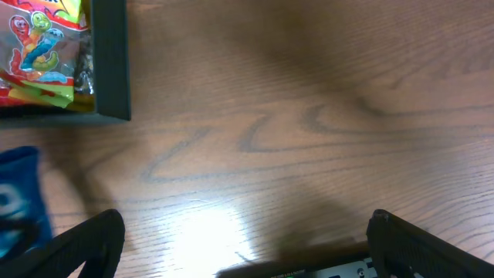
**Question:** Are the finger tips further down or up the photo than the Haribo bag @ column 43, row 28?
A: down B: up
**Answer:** A: down

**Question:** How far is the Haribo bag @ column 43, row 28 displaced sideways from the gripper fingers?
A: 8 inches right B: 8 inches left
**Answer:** B: 8 inches left

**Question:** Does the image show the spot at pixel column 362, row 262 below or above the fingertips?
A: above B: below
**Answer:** B: below

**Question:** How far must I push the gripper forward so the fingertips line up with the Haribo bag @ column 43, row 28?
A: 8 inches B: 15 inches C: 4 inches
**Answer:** A: 8 inches

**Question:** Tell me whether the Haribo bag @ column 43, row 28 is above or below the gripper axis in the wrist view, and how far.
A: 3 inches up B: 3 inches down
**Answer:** A: 3 inches up

